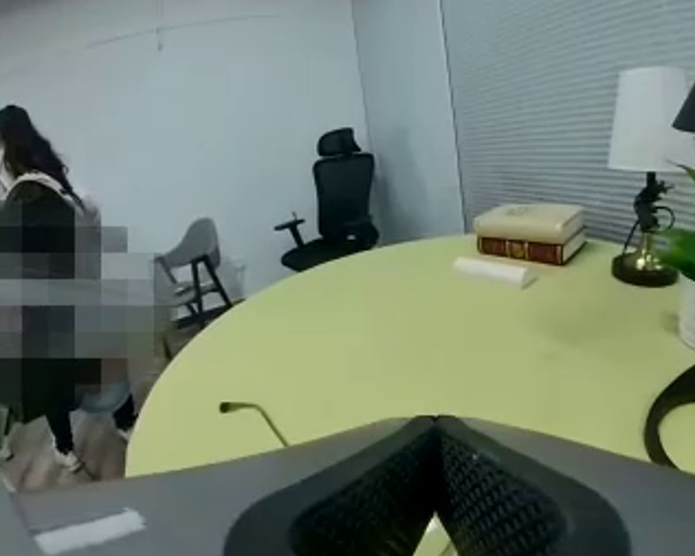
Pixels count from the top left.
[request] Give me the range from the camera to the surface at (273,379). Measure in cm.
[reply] 48 centimeters
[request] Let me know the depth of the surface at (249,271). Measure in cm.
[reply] 259 centimeters
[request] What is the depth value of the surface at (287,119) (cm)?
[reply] 231 centimeters
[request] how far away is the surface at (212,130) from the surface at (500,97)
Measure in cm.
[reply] 199 centimeters
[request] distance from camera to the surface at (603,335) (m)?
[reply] 0.36 meters
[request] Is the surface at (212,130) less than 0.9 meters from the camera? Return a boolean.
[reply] false
